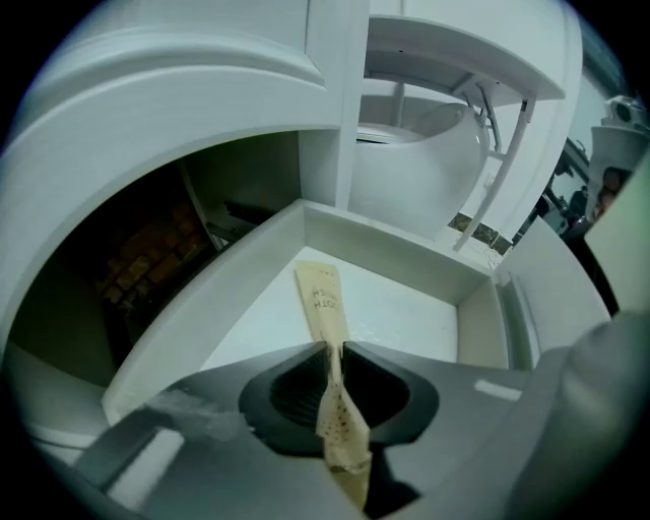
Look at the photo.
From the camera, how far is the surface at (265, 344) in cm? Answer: 11.7
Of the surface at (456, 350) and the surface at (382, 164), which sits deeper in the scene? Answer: surface at (382, 164)
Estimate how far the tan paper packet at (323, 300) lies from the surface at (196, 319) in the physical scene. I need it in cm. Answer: 10.3
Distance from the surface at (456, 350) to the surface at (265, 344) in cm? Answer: 18.4
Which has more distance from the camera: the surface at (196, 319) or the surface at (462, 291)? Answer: surface at (462, 291)
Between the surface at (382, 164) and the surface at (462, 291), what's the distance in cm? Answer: 38.8
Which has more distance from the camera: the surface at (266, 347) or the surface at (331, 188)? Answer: surface at (331, 188)
